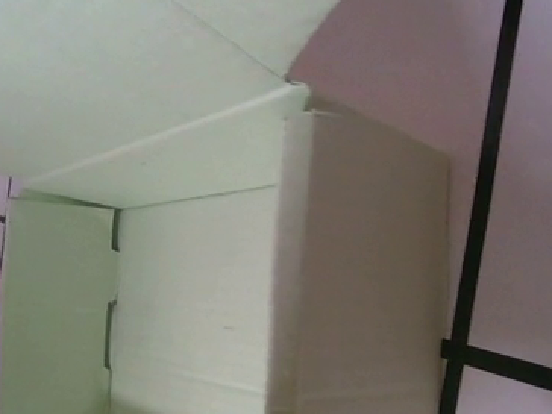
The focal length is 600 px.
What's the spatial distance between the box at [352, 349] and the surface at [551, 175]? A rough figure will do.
My estimate is 2 inches.
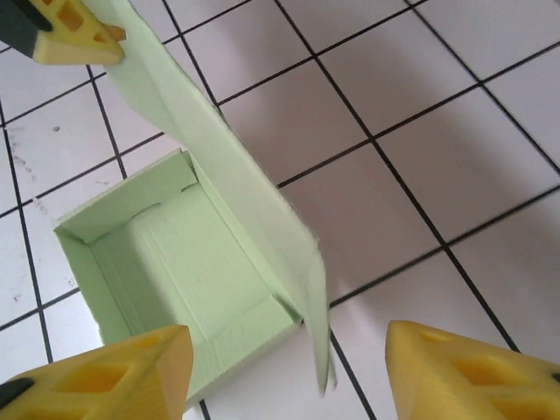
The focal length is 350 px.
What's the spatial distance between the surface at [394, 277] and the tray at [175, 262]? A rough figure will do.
My estimate is 6 inches.
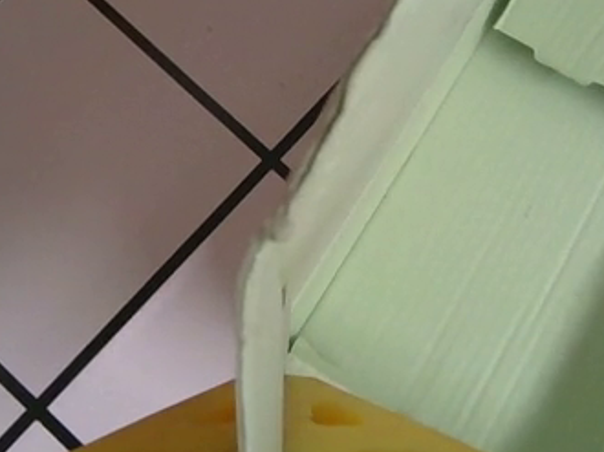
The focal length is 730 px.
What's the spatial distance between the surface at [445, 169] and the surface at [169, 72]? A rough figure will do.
My estimate is 4 inches.
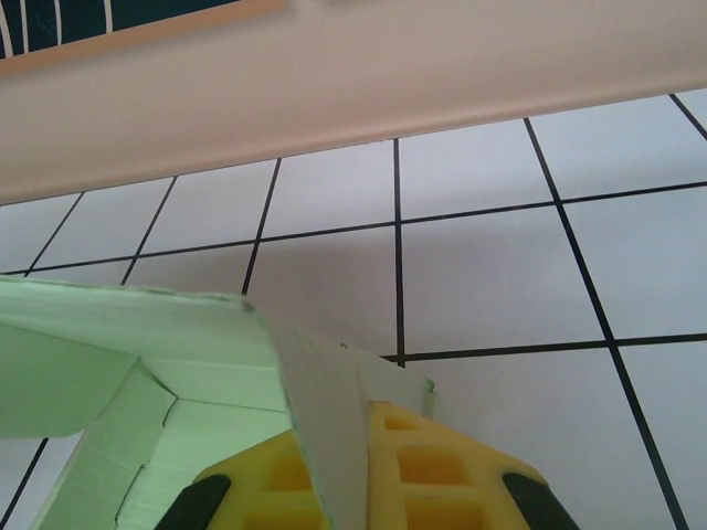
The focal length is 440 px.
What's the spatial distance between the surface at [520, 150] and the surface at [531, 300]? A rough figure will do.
My estimate is 5 inches.
